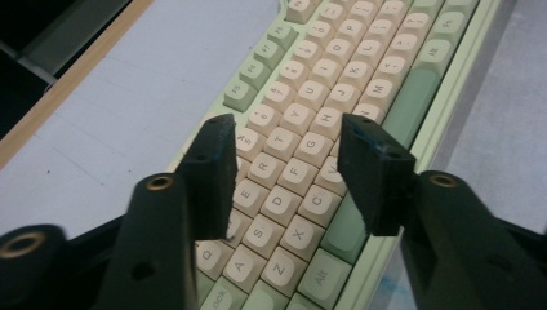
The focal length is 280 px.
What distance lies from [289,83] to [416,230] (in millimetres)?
130

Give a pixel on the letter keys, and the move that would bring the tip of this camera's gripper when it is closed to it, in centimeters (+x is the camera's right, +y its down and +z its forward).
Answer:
(303,175), offset (1.1, 1.5, 4.4)

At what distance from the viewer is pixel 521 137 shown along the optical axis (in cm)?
15.3

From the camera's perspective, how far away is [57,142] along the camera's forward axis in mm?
294

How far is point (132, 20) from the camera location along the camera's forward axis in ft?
1.276

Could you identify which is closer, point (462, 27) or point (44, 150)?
point (462, 27)

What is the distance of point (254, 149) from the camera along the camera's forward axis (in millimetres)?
168

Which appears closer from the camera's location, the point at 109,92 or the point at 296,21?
the point at 296,21

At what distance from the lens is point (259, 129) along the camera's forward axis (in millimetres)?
173

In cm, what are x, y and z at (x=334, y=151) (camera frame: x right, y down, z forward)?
(3.4, -0.2, 15.5)

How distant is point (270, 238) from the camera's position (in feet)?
0.466

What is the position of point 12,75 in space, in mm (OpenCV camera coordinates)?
(-1154, -353, 1228)

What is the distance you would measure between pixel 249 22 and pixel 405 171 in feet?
0.836

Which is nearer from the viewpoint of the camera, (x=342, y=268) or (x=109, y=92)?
(x=342, y=268)

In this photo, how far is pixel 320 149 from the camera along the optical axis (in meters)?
0.156

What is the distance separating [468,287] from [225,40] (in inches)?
11.19

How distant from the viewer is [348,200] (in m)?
0.141

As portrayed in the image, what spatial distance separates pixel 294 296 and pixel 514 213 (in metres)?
0.116
